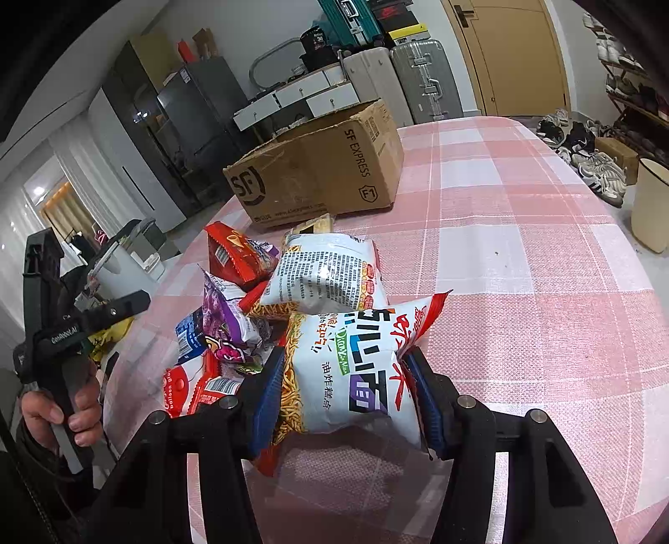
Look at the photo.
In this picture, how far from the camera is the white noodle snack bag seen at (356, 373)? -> Looks like 0.095 meters.
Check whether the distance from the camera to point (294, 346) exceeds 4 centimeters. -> yes
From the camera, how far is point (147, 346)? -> It's roughly 0.333 meters from the lens.
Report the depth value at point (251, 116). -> It's about 1.904 meters away.
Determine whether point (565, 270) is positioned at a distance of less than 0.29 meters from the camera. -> yes
